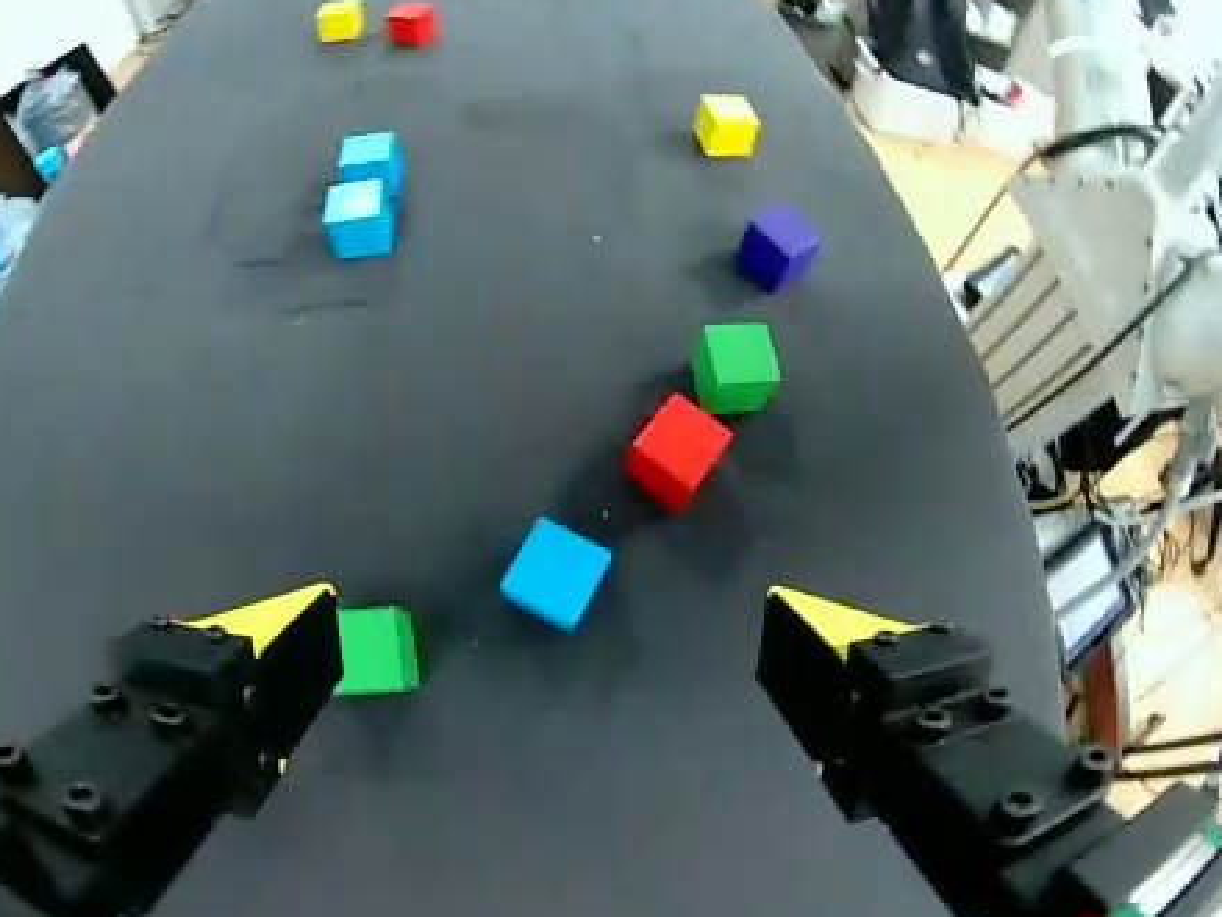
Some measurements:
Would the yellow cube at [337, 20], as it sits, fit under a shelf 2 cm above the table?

No

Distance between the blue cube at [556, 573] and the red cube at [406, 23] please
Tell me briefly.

~43.4 cm

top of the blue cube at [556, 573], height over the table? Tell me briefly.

It reaches 2.9 cm.

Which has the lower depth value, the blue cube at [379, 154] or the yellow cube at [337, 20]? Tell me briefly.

The blue cube is nearer the lens.

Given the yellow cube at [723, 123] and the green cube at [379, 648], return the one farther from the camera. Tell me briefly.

Probably the yellow cube.

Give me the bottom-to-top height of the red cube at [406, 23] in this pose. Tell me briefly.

Its top is 3.1 cm up.

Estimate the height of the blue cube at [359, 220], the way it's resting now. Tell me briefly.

It stands 3.0 cm high.

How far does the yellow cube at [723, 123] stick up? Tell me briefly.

It stands 3.1 cm high.

